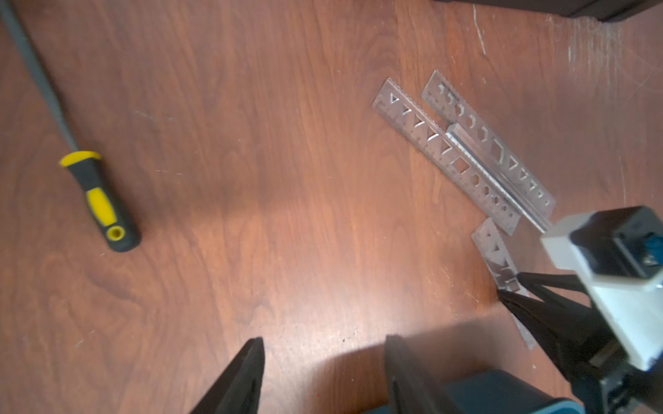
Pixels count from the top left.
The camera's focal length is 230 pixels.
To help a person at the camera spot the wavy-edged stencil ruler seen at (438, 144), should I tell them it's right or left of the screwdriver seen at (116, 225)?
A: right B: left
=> A: right
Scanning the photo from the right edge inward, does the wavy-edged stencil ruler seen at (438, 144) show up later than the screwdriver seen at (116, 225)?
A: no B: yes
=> A: no
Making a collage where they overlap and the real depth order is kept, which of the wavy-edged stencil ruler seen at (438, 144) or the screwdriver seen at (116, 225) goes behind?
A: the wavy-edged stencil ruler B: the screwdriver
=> A: the wavy-edged stencil ruler
